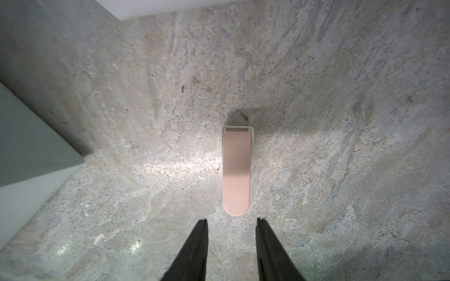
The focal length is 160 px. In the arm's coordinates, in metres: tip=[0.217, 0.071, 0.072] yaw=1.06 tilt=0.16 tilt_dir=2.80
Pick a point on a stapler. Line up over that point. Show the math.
Stapler: pixel (236, 170)
Going straight down, the gripper lands at: (231, 194)
Offset right in the picture ≈ 0.004 m
Offset up in the picture ≈ 0.019 m
Picture right, in the arm's axes = (cos(yaw), sin(yaw)) = (cos(1.06), sin(1.06)) = (0.489, 0.872)
Picture up, in the arm's axes = (-sin(yaw), cos(yaw)) = (-0.872, 0.489)
Move = offset right * picture right + offset up * picture up = 0.004 * (0.489, 0.872) + 0.019 * (-0.872, 0.489) = (-0.015, 0.013) m
Target = tip + move = (0.217, 0.071) + (-0.015, 0.013) = (0.202, 0.084) m
Distance to move = sqrt((-0.015)^2 + 0.013^2) = 0.01985 m
Lined up before moving (within 0.02 m)? 0.01985 < 0.02, so yes
